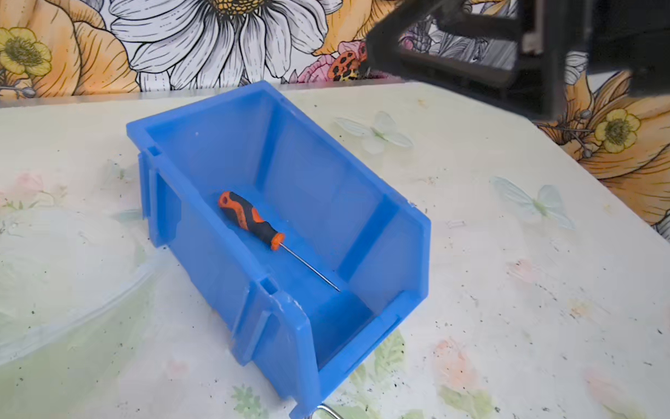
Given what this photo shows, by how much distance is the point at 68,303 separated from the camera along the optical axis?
267 millimetres

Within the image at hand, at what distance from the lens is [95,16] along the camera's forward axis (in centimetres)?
40.7

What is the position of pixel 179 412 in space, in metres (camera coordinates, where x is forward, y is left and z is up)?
(0.252, 0.117, -0.144)

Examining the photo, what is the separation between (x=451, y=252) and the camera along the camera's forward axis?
1.563 feet

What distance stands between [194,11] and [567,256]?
0.559m

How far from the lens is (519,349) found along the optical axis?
1.366 ft

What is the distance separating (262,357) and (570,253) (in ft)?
1.453

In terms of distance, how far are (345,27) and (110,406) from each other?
0.585 m

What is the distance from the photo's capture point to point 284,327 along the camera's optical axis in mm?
228

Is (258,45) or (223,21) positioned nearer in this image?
(223,21)

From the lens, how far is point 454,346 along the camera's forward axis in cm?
38.9

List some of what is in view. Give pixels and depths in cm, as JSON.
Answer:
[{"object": "screwdriver", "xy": [251, 219], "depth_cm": 37.4}, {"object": "bin", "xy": [303, 173], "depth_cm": 37.1}]

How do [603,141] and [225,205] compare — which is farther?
[603,141]

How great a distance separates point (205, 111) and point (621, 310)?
51.5 cm

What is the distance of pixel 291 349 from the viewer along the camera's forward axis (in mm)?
222

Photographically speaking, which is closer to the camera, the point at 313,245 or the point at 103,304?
the point at 103,304

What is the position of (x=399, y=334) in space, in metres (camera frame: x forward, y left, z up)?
(0.374, -0.058, -0.114)

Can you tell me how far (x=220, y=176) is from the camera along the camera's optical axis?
38.8 cm
